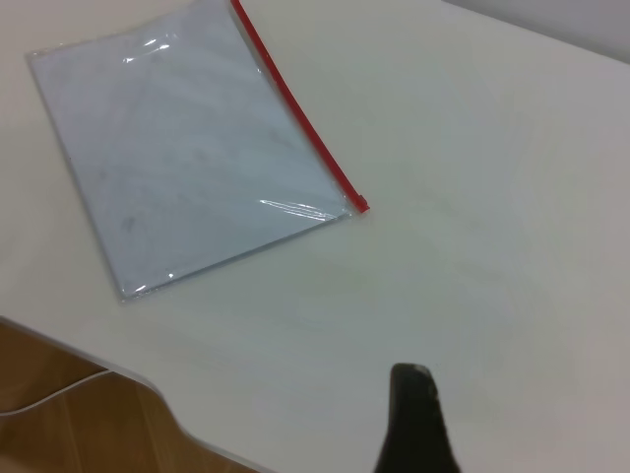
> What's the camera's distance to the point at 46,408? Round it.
Approx. 124 centimeters.
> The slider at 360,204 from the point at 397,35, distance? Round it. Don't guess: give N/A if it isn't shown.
Approx. 24 centimeters.
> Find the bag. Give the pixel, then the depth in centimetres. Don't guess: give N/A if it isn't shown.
186,149, 58 centimeters
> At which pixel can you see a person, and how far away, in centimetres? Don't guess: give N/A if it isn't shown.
N/A
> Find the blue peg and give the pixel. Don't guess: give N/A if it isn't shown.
N/A
